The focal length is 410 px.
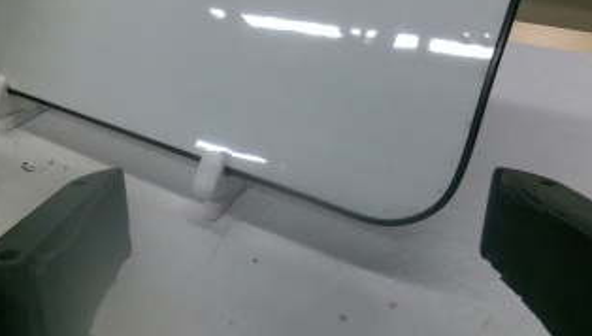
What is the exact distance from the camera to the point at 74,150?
24.5 cm

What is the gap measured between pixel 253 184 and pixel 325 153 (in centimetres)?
6.0

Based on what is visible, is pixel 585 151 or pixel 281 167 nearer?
pixel 281 167

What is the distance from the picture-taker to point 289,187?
18.3 centimetres

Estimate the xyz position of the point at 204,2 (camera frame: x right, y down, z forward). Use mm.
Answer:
(-45, -82, 198)

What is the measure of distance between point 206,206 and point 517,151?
0.182 m

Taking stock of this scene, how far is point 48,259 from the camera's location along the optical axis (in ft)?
0.193

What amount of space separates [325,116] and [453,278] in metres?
0.090

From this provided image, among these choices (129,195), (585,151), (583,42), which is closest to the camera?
(129,195)

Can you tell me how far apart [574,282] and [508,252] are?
0.016 meters

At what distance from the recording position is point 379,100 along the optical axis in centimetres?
17.1

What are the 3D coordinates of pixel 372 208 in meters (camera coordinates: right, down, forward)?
(0.031, 0.017, 0.172)

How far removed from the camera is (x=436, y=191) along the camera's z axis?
16.5 centimetres

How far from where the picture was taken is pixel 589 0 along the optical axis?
1.130m

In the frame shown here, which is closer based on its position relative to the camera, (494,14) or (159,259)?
(494,14)

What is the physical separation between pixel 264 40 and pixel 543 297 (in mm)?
147

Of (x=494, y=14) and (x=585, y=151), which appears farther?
(x=585, y=151)

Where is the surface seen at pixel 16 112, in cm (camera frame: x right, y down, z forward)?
(-18.5, -3.7, 25.7)

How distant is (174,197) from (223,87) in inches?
2.61

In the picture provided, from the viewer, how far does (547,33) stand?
397mm

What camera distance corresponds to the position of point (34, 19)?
239 mm

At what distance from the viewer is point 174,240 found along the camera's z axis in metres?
0.196

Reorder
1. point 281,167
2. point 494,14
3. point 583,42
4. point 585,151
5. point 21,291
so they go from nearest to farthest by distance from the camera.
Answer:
point 21,291
point 494,14
point 281,167
point 585,151
point 583,42
